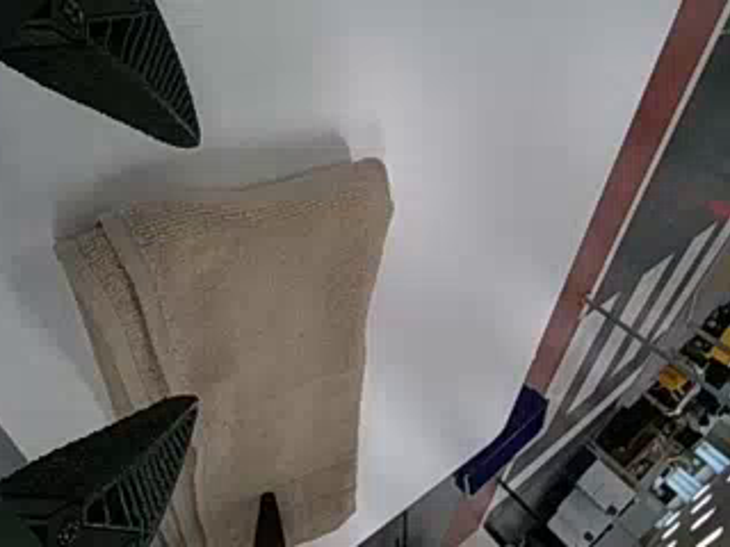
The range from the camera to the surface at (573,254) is 25 inches.
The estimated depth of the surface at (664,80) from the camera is 95 inches.
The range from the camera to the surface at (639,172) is 108 inches.
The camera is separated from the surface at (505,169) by 17 inches.
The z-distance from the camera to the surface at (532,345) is 30 inches.
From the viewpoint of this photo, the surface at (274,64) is 10 inches away.
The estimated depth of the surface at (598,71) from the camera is 17 inches.
